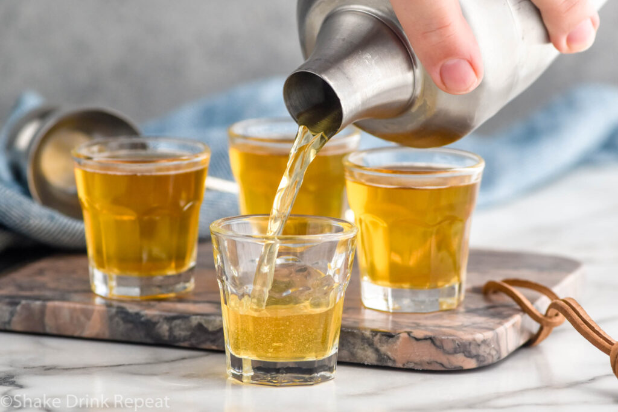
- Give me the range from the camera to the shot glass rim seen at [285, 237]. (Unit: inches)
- The depth of the shot glass rim seen at [285, 237] is 17.7 inches.
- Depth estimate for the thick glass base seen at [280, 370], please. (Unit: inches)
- From where the picture was taken, the thick glass base seen at [280, 370] is about 18.2 inches away.
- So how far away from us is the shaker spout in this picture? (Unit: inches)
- The z-distance from the camera to the shaker spout is 17.5 inches.
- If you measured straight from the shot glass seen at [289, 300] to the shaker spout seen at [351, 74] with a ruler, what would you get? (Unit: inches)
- The real-world distance between the shot glass seen at [289, 300] and the shaker spout seen at [351, 74] is approximately 3.2 inches.
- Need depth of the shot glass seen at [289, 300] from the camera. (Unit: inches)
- The estimated depth of the shot glass seen at [289, 300] from the camera is 17.9 inches.
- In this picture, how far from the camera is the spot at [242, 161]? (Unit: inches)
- Looking through the camera, the spot at [242, 161] is about 22.7 inches away.
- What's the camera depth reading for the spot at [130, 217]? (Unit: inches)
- The spot at [130, 217] sits 21.0 inches from the camera.
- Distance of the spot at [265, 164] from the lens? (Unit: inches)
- In camera coordinates, the spot at [265, 164] has a depth of 22.4 inches.
